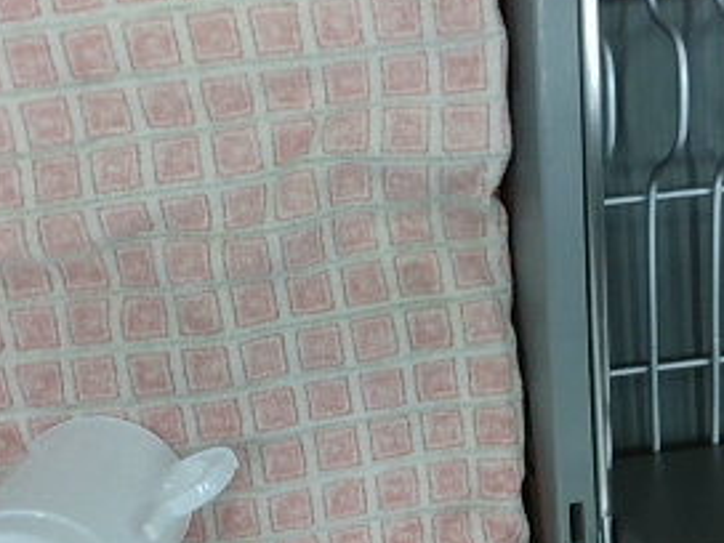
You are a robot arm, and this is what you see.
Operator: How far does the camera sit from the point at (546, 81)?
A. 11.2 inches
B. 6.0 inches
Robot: A.
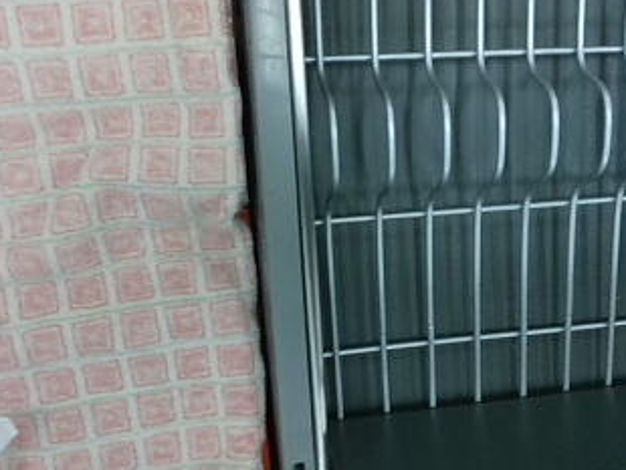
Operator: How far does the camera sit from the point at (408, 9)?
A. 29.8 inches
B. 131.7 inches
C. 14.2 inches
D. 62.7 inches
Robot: C.
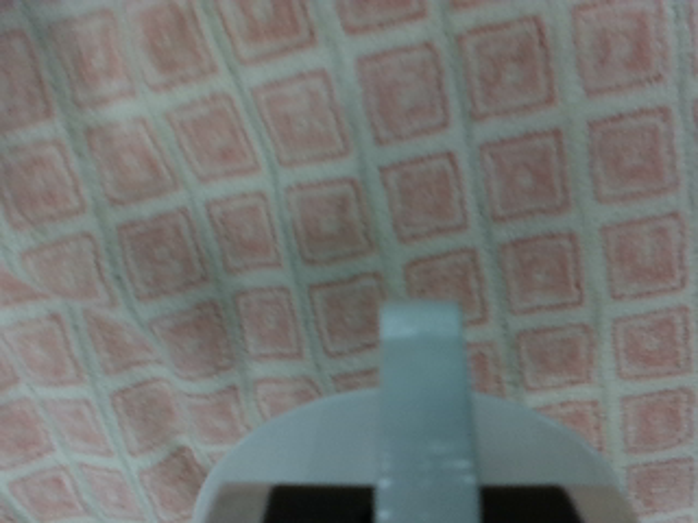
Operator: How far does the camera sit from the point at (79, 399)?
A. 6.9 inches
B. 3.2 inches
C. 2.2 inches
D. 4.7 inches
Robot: A.
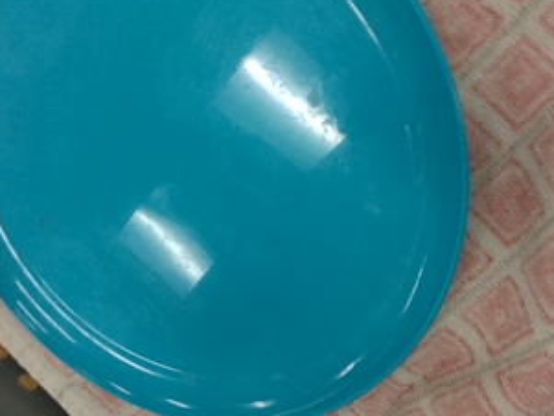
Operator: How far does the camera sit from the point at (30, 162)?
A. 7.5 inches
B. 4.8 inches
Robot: A.
